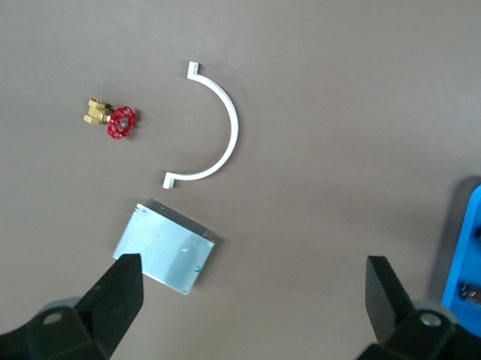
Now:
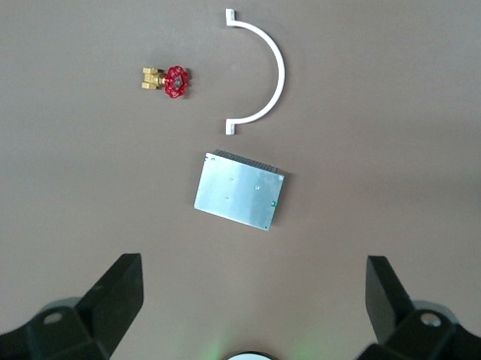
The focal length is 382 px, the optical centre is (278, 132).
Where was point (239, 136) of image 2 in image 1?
[177, 190]
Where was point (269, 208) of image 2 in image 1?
[192, 273]
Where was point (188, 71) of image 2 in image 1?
[138, 113]
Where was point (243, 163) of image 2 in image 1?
[175, 221]
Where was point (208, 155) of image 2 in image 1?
[139, 206]
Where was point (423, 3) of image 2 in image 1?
[386, 100]
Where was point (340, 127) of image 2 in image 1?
[281, 202]
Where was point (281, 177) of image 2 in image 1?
[211, 243]
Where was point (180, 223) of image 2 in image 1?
[94, 267]
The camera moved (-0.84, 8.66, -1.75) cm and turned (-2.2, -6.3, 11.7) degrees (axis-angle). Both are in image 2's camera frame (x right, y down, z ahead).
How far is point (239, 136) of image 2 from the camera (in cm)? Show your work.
Same point in image 1: (177, 190)
Lens distortion: small
Without the rotation = (177, 190) rotated by (2.2, 6.3, -11.7) degrees = (233, 189)
Parallax in y = 189 - 136 = 53 px
Pixels from centre = 189 - 132 = 57 px
Depth = (focal length * move down - pixels from centre * move ahead) / parallax = (382 * 8.66 - 57 * (-1.75)) / 53 = (3308.12 - (-99.75)) / 53 = 3407.87 / 53 = 64.3 cm
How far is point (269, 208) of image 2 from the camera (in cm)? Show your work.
Same point in image 1: (192, 273)
Lens distortion: small
Without the rotation = (192, 273) rotated by (2.2, 6.3, -11.7) degrees = (264, 265)
Parallax in y = 265 - 208 = 57 px
Pixels from centre = 265 - 132 = 133 px
Depth = (focal length * move down - pixels from centre * move ahead) / parallax = (382 * 8.66 - 133 * (-1.75)) / 57 = (3308.12 - (-232.75)) / 57 = 3540.87 / 57 = 62.1 cm
